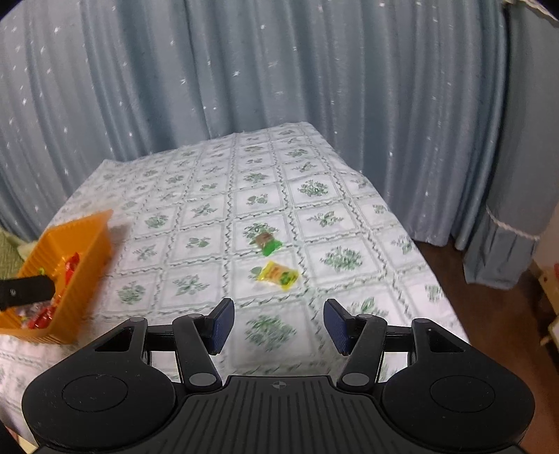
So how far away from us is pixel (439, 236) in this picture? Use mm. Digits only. 1271
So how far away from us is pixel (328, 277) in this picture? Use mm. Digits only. 316
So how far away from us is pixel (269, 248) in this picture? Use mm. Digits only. 372
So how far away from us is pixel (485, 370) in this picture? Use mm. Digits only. 48
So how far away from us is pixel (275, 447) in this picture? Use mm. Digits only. 37
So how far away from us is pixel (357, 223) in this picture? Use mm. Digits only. 384
